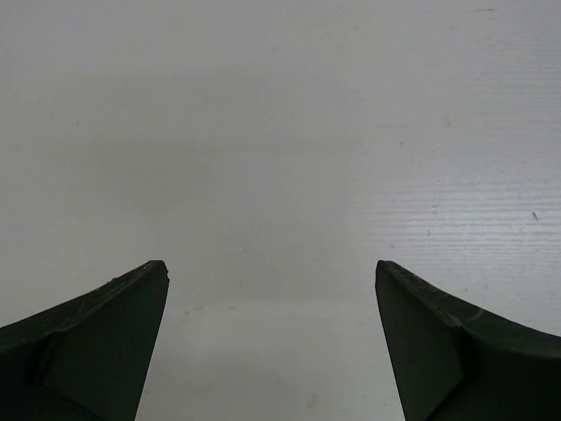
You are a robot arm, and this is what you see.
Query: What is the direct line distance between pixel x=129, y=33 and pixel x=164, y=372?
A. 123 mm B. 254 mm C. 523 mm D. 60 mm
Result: B
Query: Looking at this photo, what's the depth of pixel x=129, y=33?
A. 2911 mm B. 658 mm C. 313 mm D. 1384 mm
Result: C
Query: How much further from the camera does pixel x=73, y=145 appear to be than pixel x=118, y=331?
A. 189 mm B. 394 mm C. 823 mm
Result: A
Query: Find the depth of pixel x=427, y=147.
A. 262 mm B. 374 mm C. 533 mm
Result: A
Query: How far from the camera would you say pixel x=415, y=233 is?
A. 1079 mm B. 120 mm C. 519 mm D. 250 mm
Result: D
